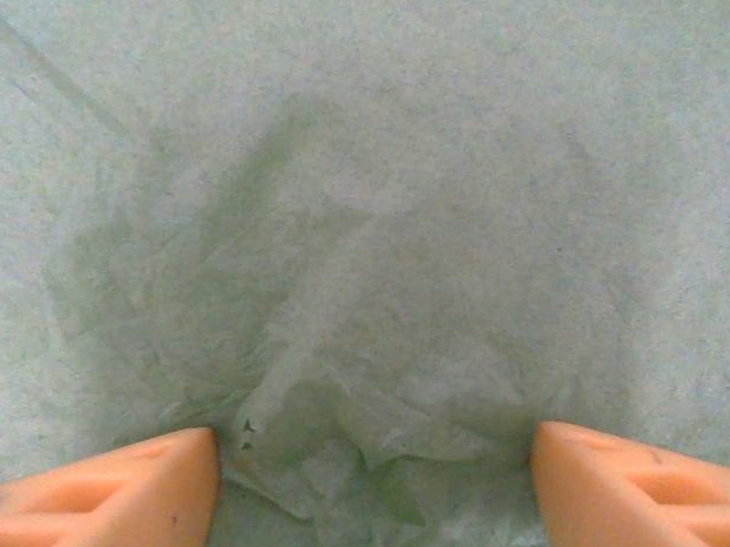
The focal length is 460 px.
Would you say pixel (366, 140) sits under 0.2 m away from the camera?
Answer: Yes
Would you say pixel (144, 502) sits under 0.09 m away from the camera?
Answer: Yes
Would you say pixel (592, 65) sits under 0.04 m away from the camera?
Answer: No
